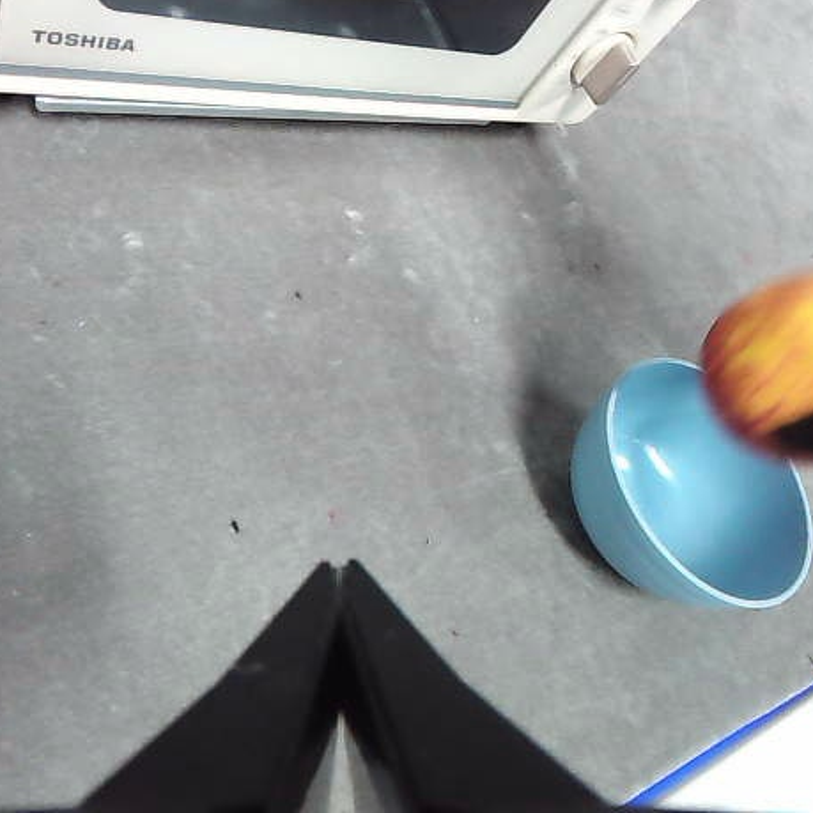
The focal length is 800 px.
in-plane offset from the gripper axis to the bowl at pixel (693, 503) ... Right: 185 millimeters and down: 135 millimeters.
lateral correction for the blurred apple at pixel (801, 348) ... Right.
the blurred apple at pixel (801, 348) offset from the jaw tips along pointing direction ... 156 millimeters.
